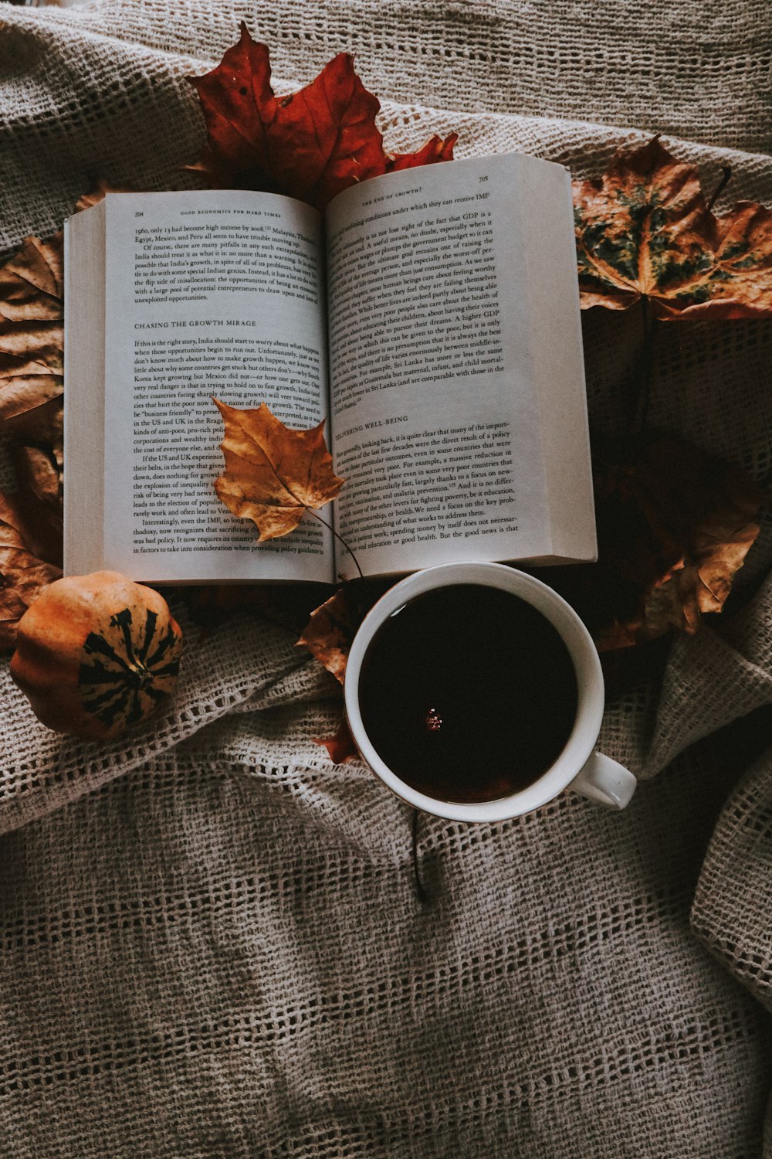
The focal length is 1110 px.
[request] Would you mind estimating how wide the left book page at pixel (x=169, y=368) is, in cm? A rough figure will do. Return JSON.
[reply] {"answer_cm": 13}
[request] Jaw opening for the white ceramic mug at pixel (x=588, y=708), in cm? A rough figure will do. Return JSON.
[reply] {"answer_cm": 11}
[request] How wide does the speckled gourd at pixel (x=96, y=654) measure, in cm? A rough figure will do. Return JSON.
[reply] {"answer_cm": 8}
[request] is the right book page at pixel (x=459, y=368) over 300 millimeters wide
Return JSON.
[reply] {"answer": false}
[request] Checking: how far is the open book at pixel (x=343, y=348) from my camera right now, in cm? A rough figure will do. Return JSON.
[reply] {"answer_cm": 55}
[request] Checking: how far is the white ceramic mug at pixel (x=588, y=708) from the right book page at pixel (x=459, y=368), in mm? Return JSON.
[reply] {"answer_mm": 171}
